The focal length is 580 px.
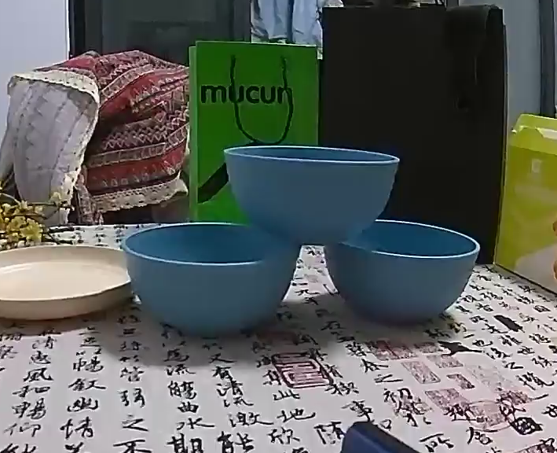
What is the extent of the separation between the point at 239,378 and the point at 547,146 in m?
0.479

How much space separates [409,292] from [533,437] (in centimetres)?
17.7

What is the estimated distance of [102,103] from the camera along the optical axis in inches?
48.80

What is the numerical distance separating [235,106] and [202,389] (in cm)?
48.6

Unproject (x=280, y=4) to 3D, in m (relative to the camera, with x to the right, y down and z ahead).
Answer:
(0.046, -1.120, 2.821)

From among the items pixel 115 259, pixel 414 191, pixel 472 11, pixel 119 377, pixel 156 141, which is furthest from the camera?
pixel 156 141

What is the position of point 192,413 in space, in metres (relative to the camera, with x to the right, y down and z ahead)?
(-0.052, 0.117, 0.351)

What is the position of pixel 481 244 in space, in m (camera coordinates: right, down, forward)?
(0.274, 0.018, 0.749)

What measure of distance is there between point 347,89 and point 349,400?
20.33 inches

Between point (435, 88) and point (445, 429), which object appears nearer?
point (445, 429)

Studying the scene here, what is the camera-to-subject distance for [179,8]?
2206mm

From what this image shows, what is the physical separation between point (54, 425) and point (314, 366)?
19.5 cm

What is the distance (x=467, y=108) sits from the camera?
728mm

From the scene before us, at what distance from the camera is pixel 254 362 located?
1.406 ft

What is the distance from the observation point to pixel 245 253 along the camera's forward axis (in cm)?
54.2

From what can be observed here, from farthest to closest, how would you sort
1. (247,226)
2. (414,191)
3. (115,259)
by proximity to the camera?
1. (414,191)
2. (115,259)
3. (247,226)

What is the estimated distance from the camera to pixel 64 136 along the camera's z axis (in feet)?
3.898

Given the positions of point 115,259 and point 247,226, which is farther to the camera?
point 115,259

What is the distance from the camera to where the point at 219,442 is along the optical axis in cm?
32.0

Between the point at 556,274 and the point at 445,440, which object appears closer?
the point at 445,440

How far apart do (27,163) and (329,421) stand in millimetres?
1087

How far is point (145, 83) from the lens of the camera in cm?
132.9

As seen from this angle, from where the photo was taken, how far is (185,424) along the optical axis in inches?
13.25
